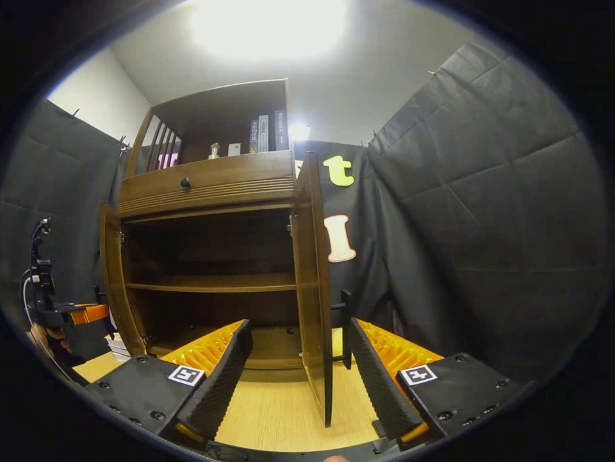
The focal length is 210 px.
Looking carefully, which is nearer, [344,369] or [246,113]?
[344,369]

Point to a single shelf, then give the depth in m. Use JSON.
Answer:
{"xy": [210, 283], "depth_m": 0.504}

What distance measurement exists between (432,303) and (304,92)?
7.228 feet

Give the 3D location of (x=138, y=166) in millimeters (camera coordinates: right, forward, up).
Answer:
(-626, 539, 278)

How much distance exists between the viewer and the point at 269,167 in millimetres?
496

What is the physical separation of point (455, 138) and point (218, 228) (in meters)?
1.048

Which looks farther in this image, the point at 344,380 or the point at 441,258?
the point at 441,258

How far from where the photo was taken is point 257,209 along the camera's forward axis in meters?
0.480

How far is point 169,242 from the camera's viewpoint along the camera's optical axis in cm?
73.0

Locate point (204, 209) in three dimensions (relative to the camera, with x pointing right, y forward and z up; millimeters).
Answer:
(-260, 470, 63)

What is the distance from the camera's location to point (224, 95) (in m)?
0.609

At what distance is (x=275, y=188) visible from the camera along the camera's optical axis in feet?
1.593

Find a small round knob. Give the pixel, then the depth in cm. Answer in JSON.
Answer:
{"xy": [185, 183], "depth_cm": 45.8}

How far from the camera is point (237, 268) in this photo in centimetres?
81.0

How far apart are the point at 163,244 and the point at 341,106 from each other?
6.526 ft

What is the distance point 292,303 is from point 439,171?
90.3 centimetres

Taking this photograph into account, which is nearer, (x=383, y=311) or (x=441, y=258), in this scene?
(x=441, y=258)

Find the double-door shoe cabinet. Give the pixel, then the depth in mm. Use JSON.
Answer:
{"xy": [210, 256], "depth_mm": 804}

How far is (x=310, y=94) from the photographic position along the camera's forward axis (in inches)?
64.30

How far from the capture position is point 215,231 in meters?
0.814

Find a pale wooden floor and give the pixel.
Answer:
(274, 410)
